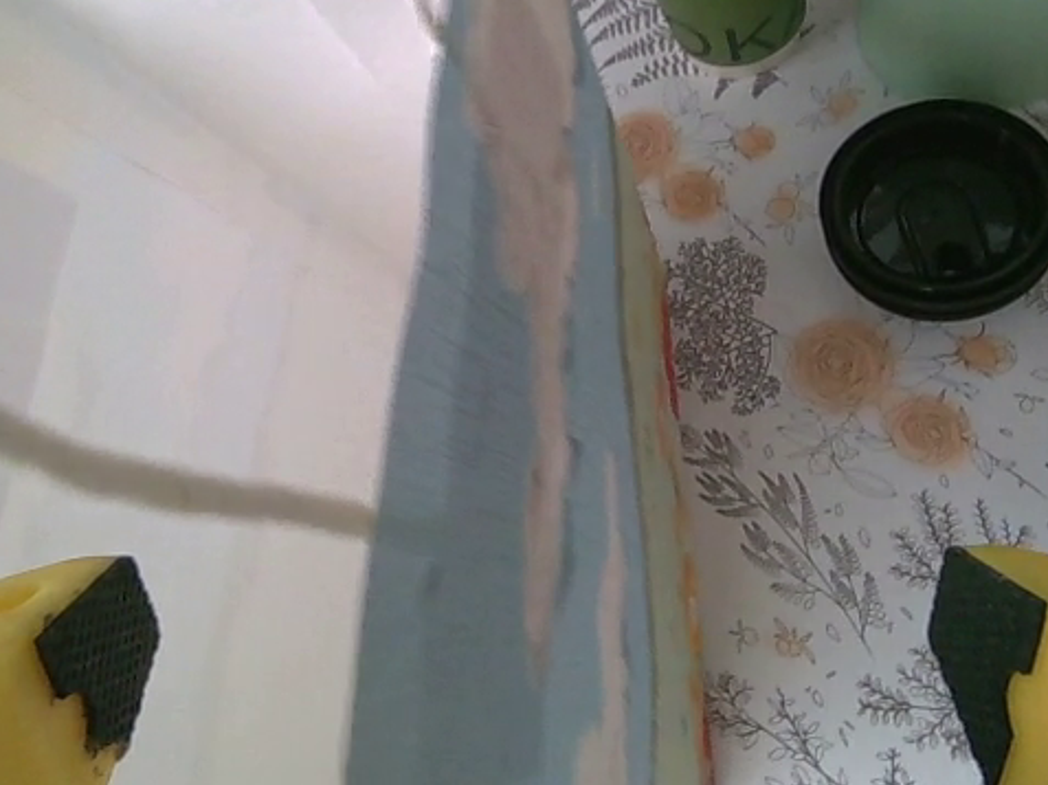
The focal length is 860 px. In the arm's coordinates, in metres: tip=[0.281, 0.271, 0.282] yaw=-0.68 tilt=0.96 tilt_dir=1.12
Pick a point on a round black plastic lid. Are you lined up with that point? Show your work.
Round black plastic lid: pixel (945, 205)
Going straight down, the gripper lands at: (771, 676)
Error right in the picture ≈ 0.096 m
Error up in the picture ≈ 0.170 m
Picture right, in the arm's axes = (cos(yaw), sin(yaw)) = (cos(-0.68), sin(-0.68)) = (0.778, -0.629)
Picture up, in the arm's axes = (-sin(yaw), cos(yaw)) = (0.629, 0.778)
Move = error right × picture right + error up × picture up = 0.096 × (0.778, -0.629) + 0.170 × (0.629, 0.778) = (0.182, 0.072) m
Target = tip + move = (0.281, 0.271) + (0.182, 0.072) = (0.463, 0.343) m
Length of the move = √(0.182² + 0.072²) = 0.196 m
Lined up (within 0.02 m)? 0.196 ≥ 0.02, so no
